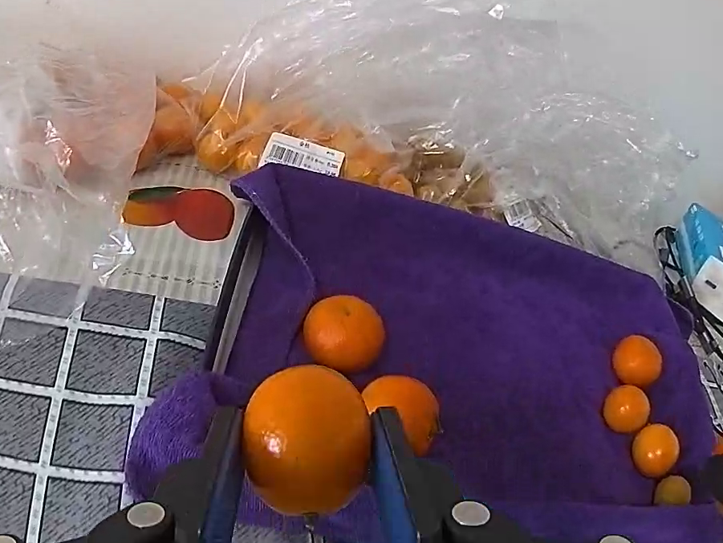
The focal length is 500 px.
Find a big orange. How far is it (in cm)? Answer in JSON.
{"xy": [306, 431], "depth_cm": 10.2}
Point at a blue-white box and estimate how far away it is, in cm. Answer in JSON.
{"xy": [716, 264], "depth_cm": 37.7}
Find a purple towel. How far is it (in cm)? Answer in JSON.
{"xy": [512, 322], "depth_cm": 31.1}
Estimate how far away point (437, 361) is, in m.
0.276
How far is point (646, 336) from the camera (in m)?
0.314
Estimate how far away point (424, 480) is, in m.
0.087
